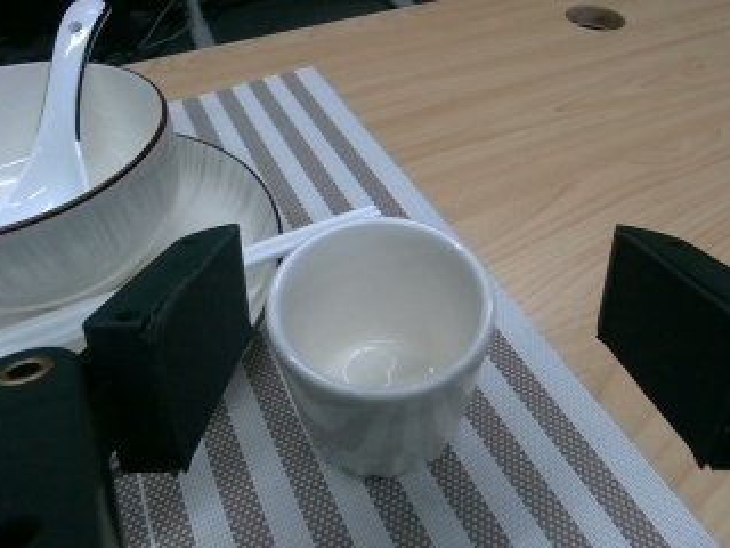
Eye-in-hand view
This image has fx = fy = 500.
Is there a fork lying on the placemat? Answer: No, there's no fork in view.
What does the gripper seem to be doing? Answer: It seems to be reaching to pick up or having just set down the white cup at a table setting.
Determine whether the point at (450, 254) or the white spoon at (53, 113) is closer to the camera. Answer: point at (450, 254)
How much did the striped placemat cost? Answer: Can't tell from the photo.
